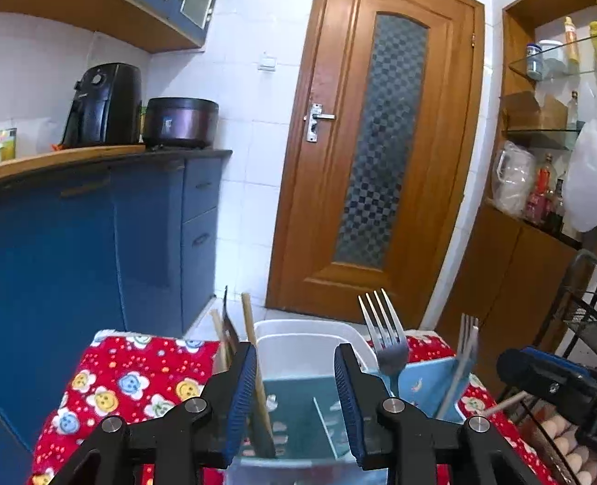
closest to lens, the red flowered cloth near (127, 385) or the fork near (385, 343)	The fork.
measured depth of the white basket near (303, 335)	0.32 meters.
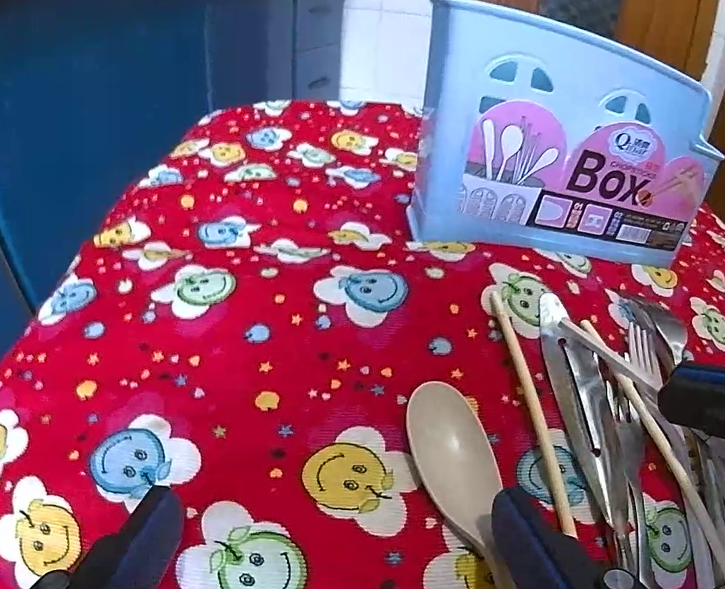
closest to lens, the spot at (389, 185) or the tan spoon near (452, 444)	The tan spoon near (452, 444).
measured depth of the spot at (297, 588)	0.10 meters.
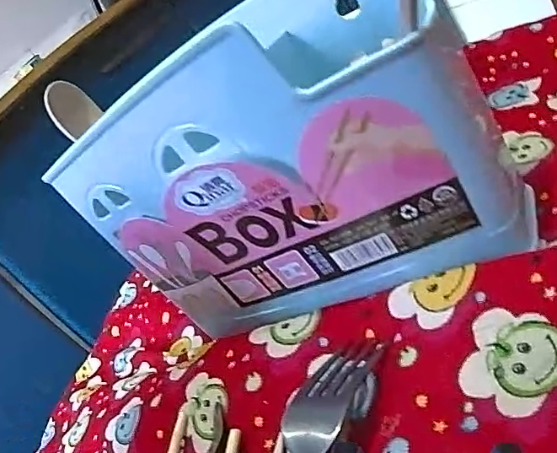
closest to lens, the light blue utensil box near (297, 189) or the spoon near (73, 113)	The light blue utensil box.
measured depth of the spot at (37, 308)	0.65 meters.
